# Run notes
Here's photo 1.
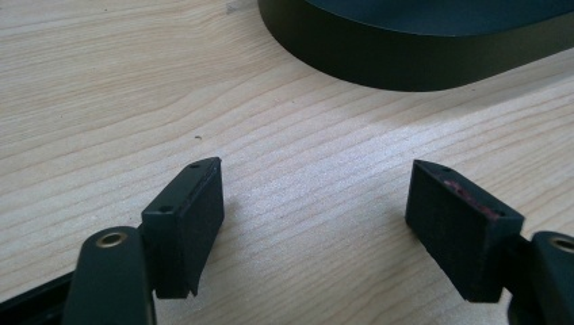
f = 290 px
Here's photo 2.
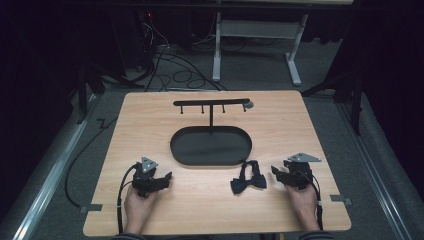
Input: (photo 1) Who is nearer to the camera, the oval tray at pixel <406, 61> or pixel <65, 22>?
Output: oval tray at pixel <406, 61>
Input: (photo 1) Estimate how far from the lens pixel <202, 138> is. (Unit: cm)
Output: 12
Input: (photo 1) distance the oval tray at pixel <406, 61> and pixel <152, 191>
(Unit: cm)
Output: 11
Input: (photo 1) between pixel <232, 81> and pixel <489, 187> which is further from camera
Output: pixel <232, 81>
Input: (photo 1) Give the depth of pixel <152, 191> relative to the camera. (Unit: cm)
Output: 11
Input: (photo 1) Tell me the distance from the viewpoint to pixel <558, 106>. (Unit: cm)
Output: 13
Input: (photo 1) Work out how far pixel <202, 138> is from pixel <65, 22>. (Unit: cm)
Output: 12
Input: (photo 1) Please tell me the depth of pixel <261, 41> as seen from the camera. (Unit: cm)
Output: 15
